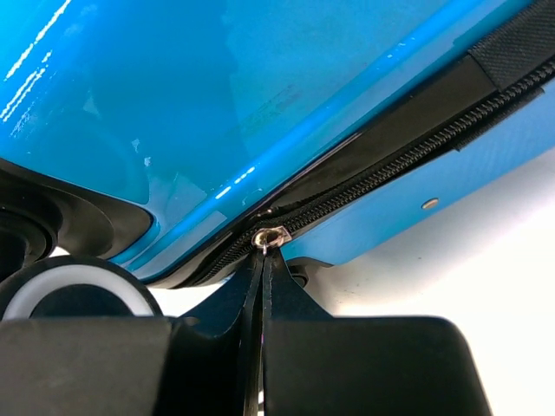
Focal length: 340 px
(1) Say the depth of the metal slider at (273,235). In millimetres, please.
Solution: Approximately 143 millimetres.
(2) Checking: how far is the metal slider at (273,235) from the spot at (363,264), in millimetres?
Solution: Approximately 121 millimetres.
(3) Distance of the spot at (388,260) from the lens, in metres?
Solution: Approximately 0.232 metres.
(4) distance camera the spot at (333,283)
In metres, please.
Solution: Approximately 0.253 metres.
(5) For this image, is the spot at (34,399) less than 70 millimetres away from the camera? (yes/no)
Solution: Yes.
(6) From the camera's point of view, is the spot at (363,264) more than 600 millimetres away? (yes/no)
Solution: No.
